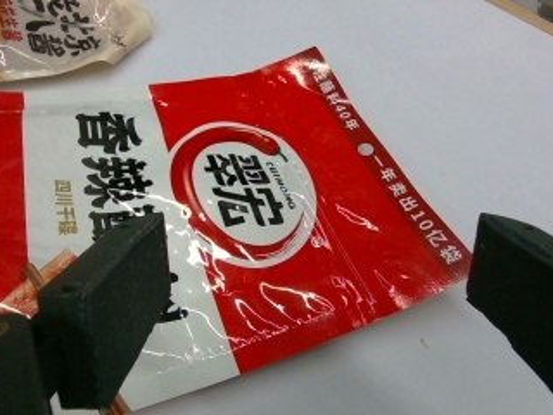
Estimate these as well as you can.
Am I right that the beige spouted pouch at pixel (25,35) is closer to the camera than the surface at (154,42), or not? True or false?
True
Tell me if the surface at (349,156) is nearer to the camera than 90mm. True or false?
False
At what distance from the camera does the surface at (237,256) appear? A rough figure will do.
Approximately 152mm
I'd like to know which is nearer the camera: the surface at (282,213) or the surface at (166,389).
The surface at (166,389)
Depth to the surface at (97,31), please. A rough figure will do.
Approximately 217mm
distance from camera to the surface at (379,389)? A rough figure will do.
Approximately 135mm
